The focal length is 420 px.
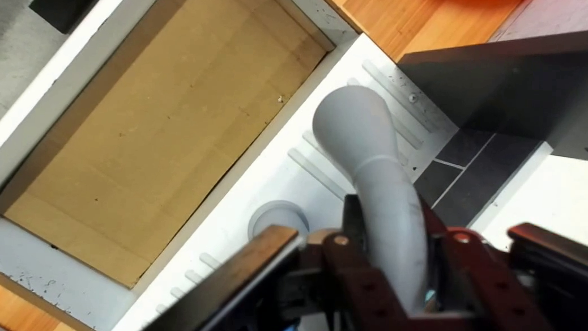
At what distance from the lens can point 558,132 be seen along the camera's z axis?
220 mm

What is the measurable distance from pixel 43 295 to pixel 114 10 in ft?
0.751

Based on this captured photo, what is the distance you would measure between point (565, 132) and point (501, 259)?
5.56 inches

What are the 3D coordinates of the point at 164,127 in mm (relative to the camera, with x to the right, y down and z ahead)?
(-122, -35, 401)

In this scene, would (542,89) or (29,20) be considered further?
(29,20)

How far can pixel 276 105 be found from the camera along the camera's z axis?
0.414 meters

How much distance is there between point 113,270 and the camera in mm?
420

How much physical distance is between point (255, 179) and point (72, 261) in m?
0.216

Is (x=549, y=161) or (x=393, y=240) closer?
(x=393, y=240)

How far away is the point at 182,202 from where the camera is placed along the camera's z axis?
1.369 feet

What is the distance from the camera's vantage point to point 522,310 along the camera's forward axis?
0.084 metres

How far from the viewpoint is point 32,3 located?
77.0 centimetres

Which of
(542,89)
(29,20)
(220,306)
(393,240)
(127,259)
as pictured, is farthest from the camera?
(29,20)

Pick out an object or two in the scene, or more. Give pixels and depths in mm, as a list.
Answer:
- tap faucet (384, 185): 151 mm

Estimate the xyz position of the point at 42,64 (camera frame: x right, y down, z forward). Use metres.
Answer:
(-0.471, -0.189, 0.814)

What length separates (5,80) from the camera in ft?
2.662

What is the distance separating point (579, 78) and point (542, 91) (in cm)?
2.9

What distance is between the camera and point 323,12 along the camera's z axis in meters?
0.349
